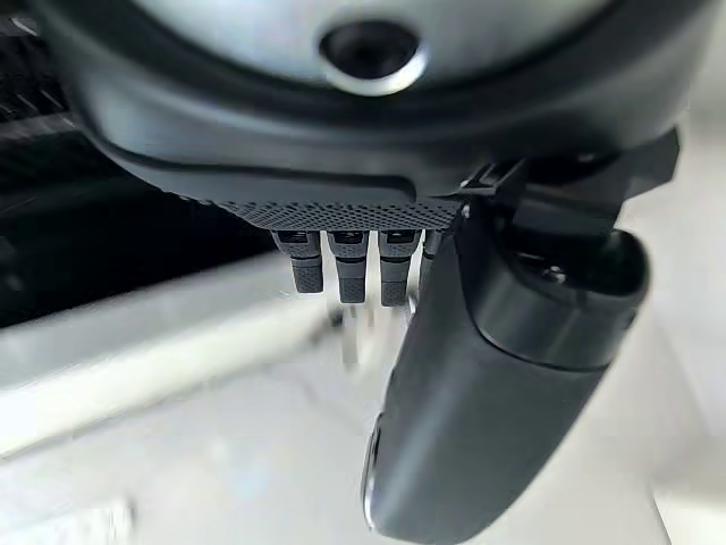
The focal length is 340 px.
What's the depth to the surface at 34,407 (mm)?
308
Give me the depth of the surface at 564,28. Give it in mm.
42
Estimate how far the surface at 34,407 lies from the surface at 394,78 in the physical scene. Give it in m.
0.432
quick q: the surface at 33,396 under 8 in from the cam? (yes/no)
no
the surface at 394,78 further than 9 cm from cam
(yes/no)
no
